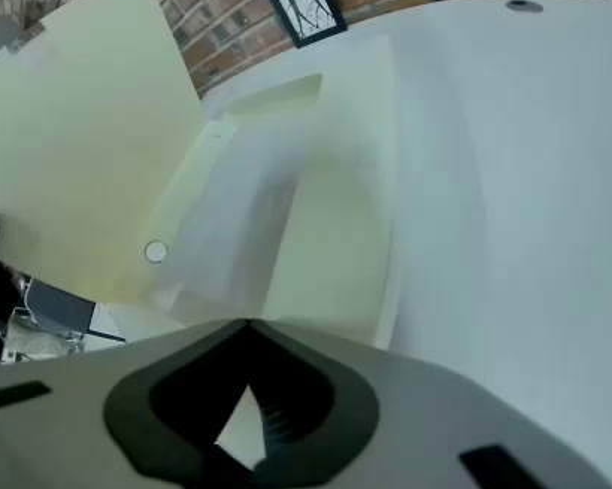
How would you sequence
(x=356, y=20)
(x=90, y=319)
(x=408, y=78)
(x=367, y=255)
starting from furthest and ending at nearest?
(x=90, y=319) > (x=356, y=20) > (x=408, y=78) > (x=367, y=255)

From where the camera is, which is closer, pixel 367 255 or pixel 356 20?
pixel 367 255

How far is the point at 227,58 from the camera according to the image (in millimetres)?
428

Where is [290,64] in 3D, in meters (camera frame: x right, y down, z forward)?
(-0.015, -0.340, 0.355)

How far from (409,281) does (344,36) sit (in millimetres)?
419

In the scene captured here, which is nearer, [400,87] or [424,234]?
[424,234]

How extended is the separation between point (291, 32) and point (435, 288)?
0.49 metres

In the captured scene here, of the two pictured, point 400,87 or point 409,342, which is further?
point 400,87

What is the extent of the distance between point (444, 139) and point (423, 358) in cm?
16.3

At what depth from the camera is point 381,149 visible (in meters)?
0.13

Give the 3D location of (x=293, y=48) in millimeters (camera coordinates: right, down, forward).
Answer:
(-7, -415, 383)

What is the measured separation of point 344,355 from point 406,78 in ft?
0.91

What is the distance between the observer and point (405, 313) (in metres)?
0.14

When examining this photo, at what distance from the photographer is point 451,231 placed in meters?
0.14

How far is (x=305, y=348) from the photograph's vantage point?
8.4 centimetres

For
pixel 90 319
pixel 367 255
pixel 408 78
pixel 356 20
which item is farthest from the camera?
pixel 90 319

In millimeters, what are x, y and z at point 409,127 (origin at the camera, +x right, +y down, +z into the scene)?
(99, -103, 189)

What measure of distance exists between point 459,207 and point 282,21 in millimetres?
459

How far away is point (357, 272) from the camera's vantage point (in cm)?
11.8

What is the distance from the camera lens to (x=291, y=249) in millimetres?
129

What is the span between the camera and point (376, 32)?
27.6 cm

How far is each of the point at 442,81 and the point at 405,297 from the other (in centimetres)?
21.6

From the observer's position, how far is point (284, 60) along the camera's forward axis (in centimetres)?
37.7
